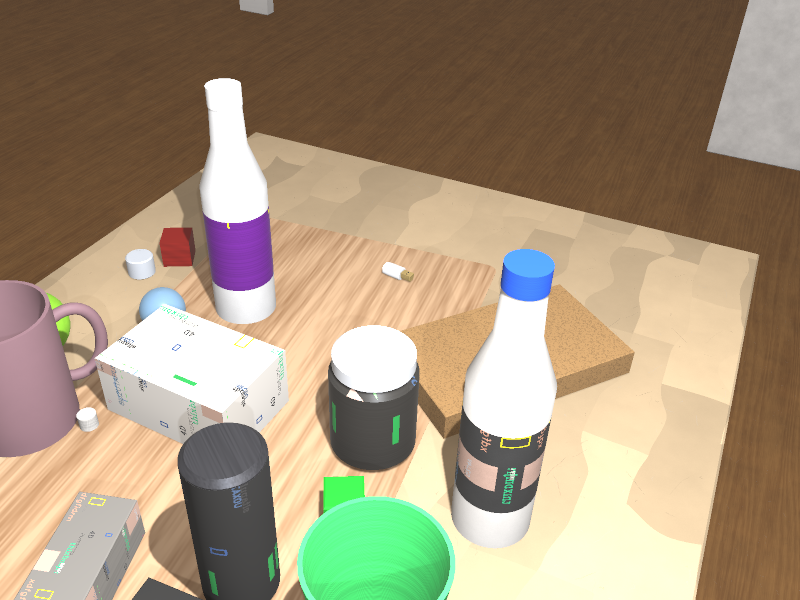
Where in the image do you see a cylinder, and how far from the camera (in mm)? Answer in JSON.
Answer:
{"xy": [140, 264], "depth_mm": 828}

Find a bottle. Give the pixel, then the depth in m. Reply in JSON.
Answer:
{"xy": [236, 212], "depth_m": 0.712}

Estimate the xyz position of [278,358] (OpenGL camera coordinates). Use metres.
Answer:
(-0.100, -0.048, -0.661)

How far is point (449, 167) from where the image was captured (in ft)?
8.31

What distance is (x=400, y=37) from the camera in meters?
3.49

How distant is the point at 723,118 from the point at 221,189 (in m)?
2.29

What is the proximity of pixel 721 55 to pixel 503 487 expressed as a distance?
3372 mm

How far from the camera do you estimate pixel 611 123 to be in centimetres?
283.7

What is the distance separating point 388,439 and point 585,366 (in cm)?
20.2

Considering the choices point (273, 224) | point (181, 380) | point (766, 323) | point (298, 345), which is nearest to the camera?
point (181, 380)

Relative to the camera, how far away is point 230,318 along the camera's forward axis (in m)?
0.78

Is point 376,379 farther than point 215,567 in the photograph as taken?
Yes

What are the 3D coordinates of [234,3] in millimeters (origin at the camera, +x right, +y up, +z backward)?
(-781, 1399, -3799)

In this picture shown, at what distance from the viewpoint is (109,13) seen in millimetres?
3627

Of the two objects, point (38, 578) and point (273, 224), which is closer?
point (38, 578)

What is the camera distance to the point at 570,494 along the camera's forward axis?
0.63 meters

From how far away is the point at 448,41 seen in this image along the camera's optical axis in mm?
3467

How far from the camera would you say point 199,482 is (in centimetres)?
46.0

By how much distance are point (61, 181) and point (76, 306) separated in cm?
192.5
